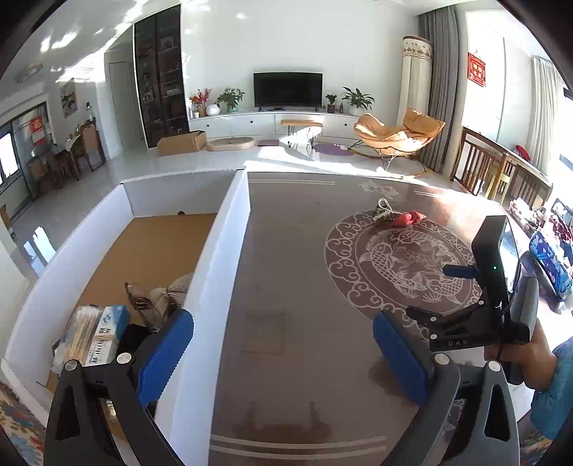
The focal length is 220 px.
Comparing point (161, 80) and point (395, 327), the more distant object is point (161, 80).
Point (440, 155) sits 199 cm from the camera.
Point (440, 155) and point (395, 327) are 292 cm apart.
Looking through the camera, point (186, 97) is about 234 cm away.
